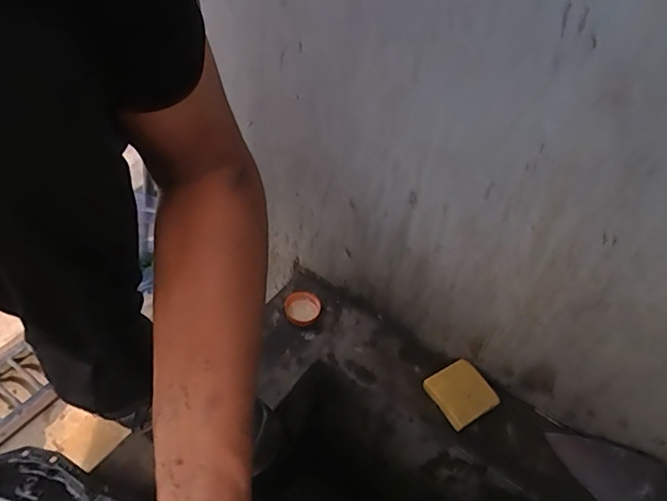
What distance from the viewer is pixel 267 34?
1.862 feet

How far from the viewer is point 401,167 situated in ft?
1.858

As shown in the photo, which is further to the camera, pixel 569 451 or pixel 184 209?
pixel 569 451

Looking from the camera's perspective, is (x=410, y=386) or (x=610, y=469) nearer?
(x=610, y=469)

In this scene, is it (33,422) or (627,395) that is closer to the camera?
(627,395)

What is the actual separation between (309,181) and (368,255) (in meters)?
0.132

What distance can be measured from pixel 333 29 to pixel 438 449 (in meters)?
0.538

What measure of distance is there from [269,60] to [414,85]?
196mm

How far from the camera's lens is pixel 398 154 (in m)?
0.558

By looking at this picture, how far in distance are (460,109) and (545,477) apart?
0.461 metres

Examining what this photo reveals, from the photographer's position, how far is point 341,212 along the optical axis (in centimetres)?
67.0

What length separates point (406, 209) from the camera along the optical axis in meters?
0.597

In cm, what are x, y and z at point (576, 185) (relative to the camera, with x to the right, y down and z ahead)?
(22.4, -6.0, 44.4)

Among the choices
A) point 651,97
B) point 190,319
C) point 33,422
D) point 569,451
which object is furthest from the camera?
point 33,422

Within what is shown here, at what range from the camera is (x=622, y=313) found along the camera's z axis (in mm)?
491

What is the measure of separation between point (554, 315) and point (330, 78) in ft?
1.217

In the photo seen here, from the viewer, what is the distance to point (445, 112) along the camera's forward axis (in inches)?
19.40

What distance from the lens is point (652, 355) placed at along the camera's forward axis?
50.1cm

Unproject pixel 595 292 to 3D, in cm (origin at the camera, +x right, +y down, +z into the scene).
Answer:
(26.9, 4.4, 49.6)

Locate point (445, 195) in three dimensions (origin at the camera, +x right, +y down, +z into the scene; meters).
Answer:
(0.127, -0.063, 0.549)

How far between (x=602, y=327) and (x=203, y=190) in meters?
0.439

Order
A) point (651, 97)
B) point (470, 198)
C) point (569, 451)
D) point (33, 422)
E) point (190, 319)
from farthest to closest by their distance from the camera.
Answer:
point (33, 422)
point (569, 451)
point (470, 198)
point (651, 97)
point (190, 319)

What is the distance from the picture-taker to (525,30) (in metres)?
0.415
